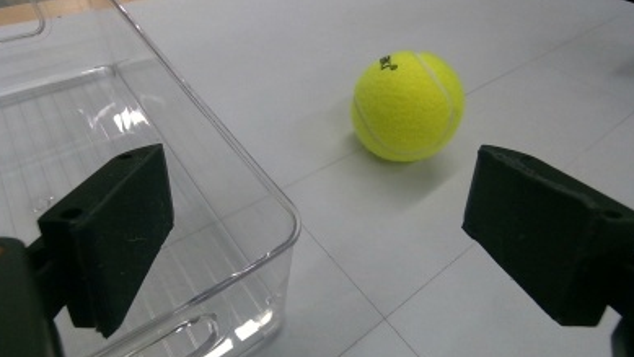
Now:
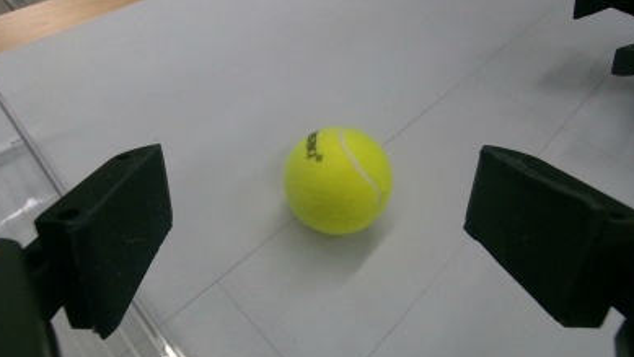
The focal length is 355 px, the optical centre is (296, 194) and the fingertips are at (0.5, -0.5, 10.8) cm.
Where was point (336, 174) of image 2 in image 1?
[411, 80]
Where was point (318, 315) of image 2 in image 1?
[380, 233]
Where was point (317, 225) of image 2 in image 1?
[384, 144]
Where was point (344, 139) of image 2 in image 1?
[419, 54]
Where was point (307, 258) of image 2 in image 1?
[369, 184]
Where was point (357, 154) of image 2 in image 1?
[433, 66]
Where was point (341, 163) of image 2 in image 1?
[417, 71]
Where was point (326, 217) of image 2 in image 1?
[397, 127]
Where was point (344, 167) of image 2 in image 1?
[420, 74]
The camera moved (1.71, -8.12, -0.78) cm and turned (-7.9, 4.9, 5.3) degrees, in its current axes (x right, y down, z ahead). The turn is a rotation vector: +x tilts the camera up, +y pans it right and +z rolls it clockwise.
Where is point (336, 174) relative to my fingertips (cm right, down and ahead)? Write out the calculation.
Match in image 1: (411, 80)
Lens distortion: small
Corrected for the turn = (411, 80) rotated by (7.9, -4.9, -5.3) degrees = (370, 17)
Disparity in y = 17 - 174 = -157 px
Pixels from centre = 17 - 194 = -177 px
Depth = (focal length × move down - pixels from centre × move ahead) / disparity = (355 × (-8.12) - (-177) × (-0.78)) / (-157) = (-2882.6 - 138.06) / (-157) = -3020.66 / (-157) = 19.2 cm
Right of the camera = (x - centre x) × depth / focal length = (336 - 296) × 19.2 / 355 = 2.2 cm
Down from the camera = (y - centre y) × depth / focal length = (174 - 194) × 19.2 / 355 = -1.1 cm
Offset = (right, down, depth) - fingertips = (2.2, -1.1, 19.2) - (0.5, -0.5, 10.8) = (1.7, -0.6, 8.4) cm
Is that point where the fingertips would close? no
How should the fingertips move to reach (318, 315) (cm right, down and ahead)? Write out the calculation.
Match in image 1: (380, 233)
Lens distortion: small
Corrected for the turn = (380, 233) rotated by (7.9, -4.9, -5.3) degrees = (349, 177)
Disparity in y = 177 - 315 = -138 px
Pixels from centre = 177 - 194 = -17 px
Depth = (focal length × move down - pixels from centre × move ahead) / disparity = (355 × (-8.12) - (-17) × (-0.78)) / (-138) = (-2882.6 - 13.26) / (-138) = -2895.86 / (-138) = 21.0 cm
Right of the camera = (x - centre x) × depth / focal length = (318 - 296) × 21.0 / 355 = 1.3 cm
Down from the camera = (y - centre y) × depth / focal length = (315 - 194) × 21.0 / 355 = 7.2 cm
Offset = (right, down, depth) - fingertips = (1.3, 7.2, 21.0) - (0.5, -0.5, 10.8) = (0.8, 7.7, 10.2) cm
Is that point where the fingertips would close? no
